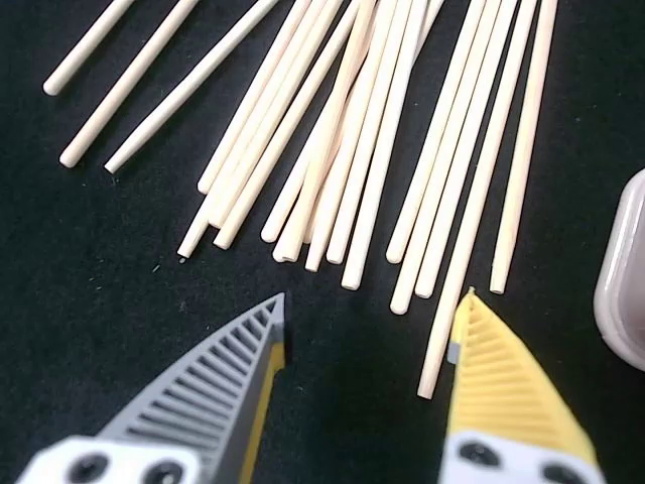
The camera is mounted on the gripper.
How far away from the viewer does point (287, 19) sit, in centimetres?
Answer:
19.5 centimetres
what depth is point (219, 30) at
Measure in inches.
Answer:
7.9 inches
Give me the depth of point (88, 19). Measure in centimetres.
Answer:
20.3 centimetres
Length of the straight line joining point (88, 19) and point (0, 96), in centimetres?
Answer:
5.0 centimetres
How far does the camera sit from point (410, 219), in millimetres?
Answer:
171 millimetres
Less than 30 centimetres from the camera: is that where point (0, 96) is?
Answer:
Yes
